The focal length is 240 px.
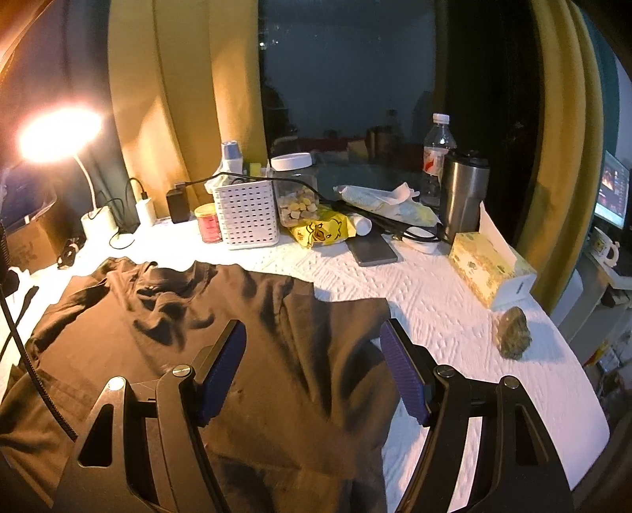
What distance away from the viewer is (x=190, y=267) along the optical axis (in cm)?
32.9

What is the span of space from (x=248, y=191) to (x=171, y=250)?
0.647 ft

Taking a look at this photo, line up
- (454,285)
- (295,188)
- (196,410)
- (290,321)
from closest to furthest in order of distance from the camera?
(196,410) → (290,321) → (454,285) → (295,188)

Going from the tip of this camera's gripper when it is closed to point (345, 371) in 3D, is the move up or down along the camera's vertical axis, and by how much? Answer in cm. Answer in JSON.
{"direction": "down", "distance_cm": 6.3}

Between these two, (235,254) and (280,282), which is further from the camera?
(235,254)

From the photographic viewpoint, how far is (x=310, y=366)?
205 millimetres

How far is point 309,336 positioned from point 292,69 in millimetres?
526

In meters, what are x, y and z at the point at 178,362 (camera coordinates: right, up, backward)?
(-0.142, -0.110, -0.213)

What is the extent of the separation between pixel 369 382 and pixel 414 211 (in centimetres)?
28.8

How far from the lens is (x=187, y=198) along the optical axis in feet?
1.427

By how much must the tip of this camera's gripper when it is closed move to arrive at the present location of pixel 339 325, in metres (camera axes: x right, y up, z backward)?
(0.026, -0.034, -0.119)

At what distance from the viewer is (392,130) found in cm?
56.4

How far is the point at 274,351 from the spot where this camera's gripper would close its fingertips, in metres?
0.116

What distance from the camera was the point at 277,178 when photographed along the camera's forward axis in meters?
0.346

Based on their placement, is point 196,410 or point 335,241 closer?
point 196,410

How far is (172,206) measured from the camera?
16.59 inches

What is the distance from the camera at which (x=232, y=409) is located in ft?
0.573

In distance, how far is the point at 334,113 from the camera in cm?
50.5

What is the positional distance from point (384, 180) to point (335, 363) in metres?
0.571

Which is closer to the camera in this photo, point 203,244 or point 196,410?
point 196,410

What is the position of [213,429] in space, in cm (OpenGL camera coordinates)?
(-8.4, -14.5, -15.6)

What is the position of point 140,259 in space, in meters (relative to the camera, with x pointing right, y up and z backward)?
(-0.327, -0.002, -0.379)

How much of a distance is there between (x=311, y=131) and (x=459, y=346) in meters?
0.527

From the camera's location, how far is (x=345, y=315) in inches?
10.22

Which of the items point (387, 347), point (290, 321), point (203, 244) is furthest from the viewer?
point (203, 244)

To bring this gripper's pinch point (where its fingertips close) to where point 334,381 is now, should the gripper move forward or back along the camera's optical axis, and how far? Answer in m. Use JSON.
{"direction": "forward", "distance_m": 0.061}

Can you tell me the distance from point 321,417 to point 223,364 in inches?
4.95
